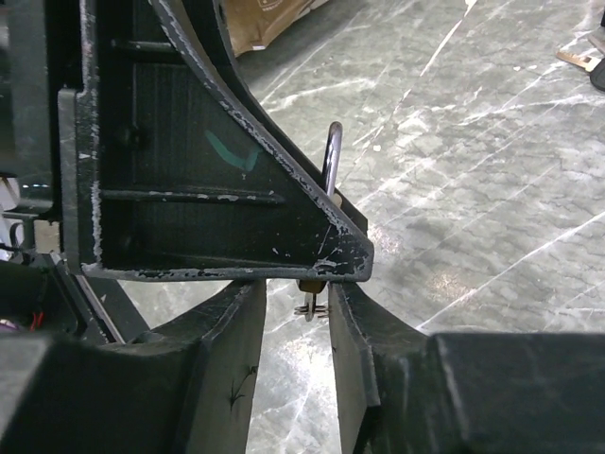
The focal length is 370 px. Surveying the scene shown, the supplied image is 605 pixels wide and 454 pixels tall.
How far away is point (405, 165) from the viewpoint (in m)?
0.297

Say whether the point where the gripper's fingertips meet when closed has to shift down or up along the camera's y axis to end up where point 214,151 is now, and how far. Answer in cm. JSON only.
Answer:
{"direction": "up", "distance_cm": 4.0}

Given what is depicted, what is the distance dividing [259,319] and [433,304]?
0.515 ft

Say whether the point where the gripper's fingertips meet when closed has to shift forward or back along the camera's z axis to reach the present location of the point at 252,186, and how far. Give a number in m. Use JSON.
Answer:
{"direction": "back", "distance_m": 0.038}

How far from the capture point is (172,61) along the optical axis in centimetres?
10.1

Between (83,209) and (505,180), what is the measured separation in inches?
10.08

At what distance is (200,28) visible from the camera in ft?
0.453

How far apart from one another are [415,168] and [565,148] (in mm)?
100

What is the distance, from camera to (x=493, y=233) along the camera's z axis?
249mm

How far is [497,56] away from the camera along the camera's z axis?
0.297 meters

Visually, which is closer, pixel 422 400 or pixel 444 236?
pixel 422 400

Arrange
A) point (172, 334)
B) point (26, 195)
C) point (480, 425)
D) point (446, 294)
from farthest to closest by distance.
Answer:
point (446, 294)
point (26, 195)
point (172, 334)
point (480, 425)

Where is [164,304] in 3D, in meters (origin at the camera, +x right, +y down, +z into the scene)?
(-0.140, 0.076, 0.357)

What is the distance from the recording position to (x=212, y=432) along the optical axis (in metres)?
0.074

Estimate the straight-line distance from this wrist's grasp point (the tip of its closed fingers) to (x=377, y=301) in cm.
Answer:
13.5

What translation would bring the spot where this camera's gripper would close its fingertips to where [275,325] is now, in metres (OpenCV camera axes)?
(-0.022, 0.062, 0.147)

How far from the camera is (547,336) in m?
0.034

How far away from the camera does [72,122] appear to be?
92 millimetres

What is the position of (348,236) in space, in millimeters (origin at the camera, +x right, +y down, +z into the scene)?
(12, 4, 115)

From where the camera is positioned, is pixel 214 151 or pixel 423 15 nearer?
pixel 214 151

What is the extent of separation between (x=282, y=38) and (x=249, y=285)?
0.386 metres

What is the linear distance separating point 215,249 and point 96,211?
3.4 cm

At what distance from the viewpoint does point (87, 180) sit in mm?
95

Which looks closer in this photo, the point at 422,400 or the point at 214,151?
the point at 422,400

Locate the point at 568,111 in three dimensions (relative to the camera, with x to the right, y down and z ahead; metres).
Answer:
(0.181, -0.080, 0.257)

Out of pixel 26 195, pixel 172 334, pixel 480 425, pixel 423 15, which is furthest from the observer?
pixel 423 15

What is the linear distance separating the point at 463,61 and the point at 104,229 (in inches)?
12.28
